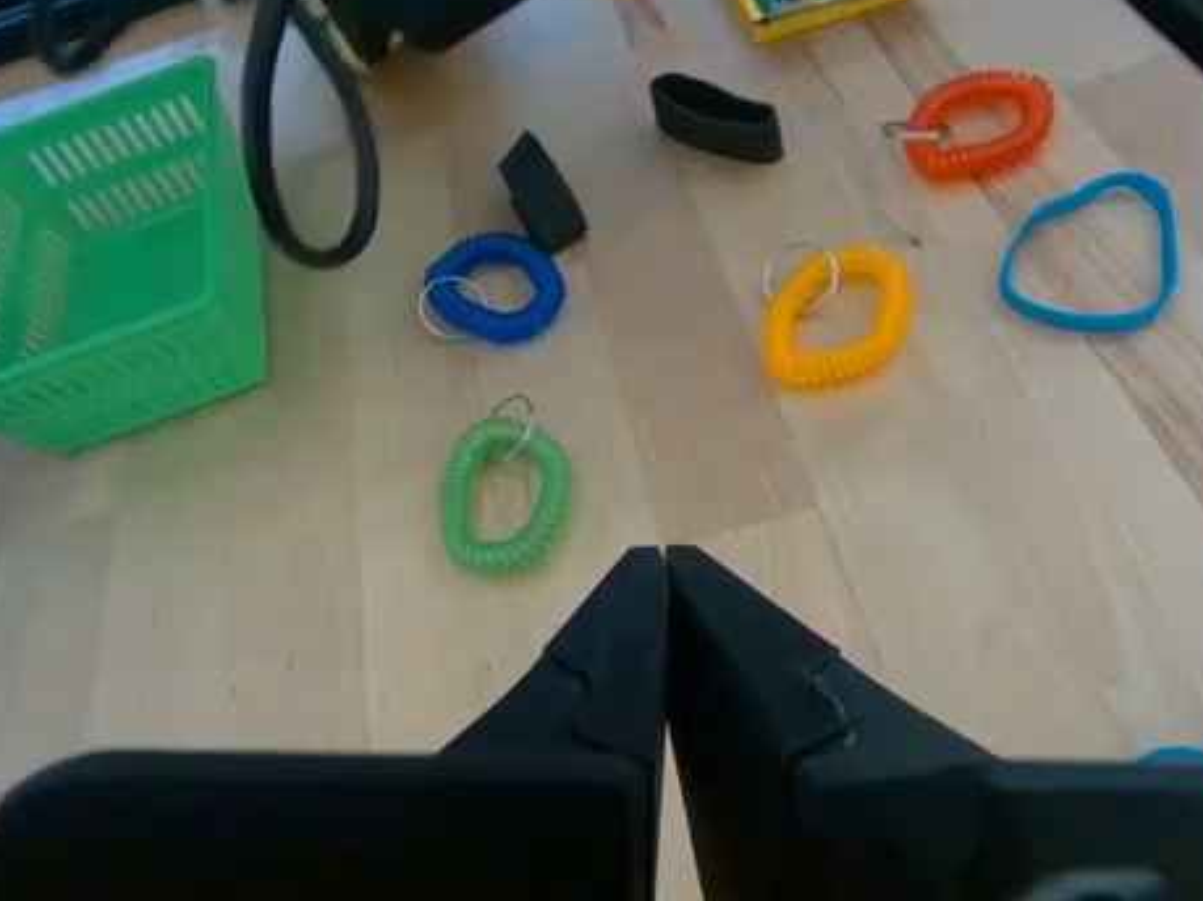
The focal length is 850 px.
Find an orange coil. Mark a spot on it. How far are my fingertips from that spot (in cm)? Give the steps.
Where the fingertips would meet: at (657, 586), depth ~ 11.0 cm
Orange coil: at (947, 163), depth ~ 29.9 cm
Forward = object depth - fingertip depth = 29.9 - 11.0 = 18.9 cm
Right of the fingertips ~ 12.0 cm
Down from the fingertips ~ -11.6 cm
Total distance = sqrt(forward**2 + right**2 + down**2) = sqrt(18.9**2 + 12.0**2 + (-11.6)**2) = 25.2 cm
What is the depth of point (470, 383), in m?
0.30
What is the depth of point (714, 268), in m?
0.30
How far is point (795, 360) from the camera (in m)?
0.27
